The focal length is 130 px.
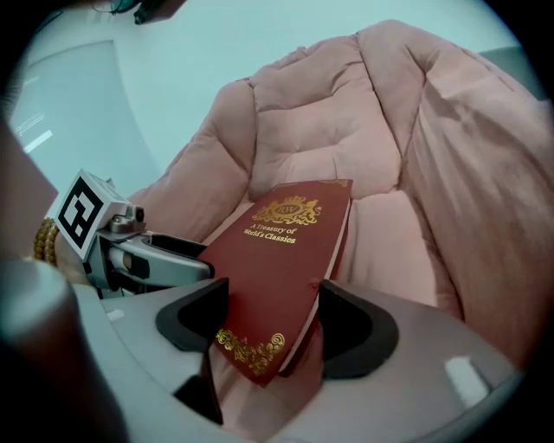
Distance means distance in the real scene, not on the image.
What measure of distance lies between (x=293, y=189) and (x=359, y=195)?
135 millimetres

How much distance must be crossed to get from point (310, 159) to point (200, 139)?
311 mm

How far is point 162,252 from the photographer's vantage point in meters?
0.098

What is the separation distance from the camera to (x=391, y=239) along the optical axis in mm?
114

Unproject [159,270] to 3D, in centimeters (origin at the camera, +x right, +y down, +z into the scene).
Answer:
(-10.4, 4.8, 9.2)

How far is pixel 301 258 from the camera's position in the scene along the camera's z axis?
0.338ft

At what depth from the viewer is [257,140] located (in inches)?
14.41

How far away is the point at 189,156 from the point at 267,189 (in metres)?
0.227

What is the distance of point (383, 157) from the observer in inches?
7.40

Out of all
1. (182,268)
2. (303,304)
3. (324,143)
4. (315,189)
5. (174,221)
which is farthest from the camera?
(324,143)

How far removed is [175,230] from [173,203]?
55 millimetres

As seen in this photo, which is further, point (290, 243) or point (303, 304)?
point (290, 243)

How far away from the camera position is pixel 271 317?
0.075m

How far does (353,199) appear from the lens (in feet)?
0.719

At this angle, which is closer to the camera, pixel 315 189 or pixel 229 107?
pixel 315 189

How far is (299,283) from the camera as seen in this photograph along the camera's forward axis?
88 mm

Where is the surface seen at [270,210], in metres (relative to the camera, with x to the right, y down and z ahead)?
(-0.004, -0.010, 0.159)

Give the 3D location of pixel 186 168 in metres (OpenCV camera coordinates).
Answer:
(-0.205, -0.119, 0.264)

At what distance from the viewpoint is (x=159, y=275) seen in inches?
3.63

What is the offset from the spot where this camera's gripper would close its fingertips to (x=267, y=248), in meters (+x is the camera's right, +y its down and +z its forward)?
(0.002, -0.025, 0.012)

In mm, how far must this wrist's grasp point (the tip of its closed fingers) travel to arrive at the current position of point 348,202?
118

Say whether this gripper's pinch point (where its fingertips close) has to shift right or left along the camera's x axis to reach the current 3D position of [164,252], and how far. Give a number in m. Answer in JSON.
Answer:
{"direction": "left", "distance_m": 0.095}

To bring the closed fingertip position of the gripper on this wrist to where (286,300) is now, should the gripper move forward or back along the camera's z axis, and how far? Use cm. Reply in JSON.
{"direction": "back", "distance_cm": 2.5}

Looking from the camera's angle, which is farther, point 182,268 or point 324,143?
point 324,143

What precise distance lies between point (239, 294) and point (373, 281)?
4.91 inches

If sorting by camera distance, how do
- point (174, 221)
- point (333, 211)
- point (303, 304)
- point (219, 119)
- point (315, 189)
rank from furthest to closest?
point (219, 119) → point (174, 221) → point (315, 189) → point (333, 211) → point (303, 304)

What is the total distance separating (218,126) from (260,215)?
363mm
